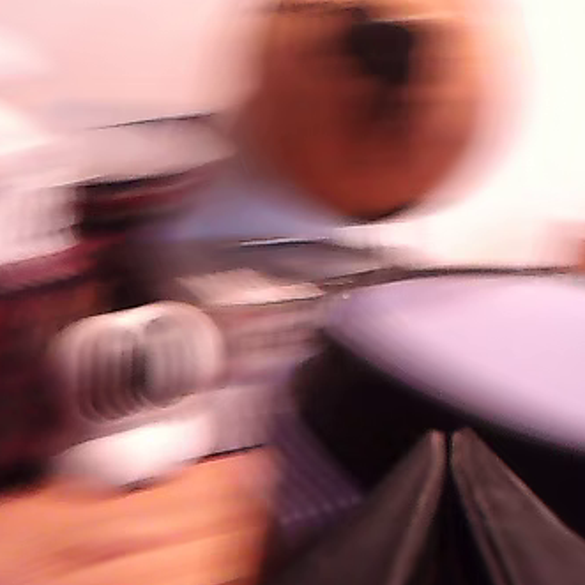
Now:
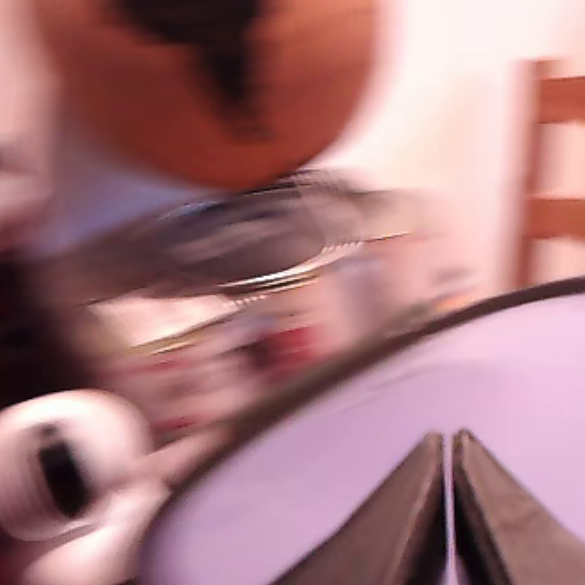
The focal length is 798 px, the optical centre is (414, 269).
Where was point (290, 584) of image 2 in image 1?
on the gripper
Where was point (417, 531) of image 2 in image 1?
on the gripper
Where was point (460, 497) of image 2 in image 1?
on the gripper
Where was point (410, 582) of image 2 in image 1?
on the gripper
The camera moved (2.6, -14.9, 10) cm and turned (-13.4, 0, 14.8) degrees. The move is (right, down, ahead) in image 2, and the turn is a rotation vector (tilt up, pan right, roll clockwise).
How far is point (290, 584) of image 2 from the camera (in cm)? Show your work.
Match in image 1: it moves with the camera, so can't triangulate
Depth by eye ≈ 8.5 cm
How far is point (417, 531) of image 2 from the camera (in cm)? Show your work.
Match in image 1: it moves with the camera, so can't triangulate
Depth by eye ≈ 9.6 cm
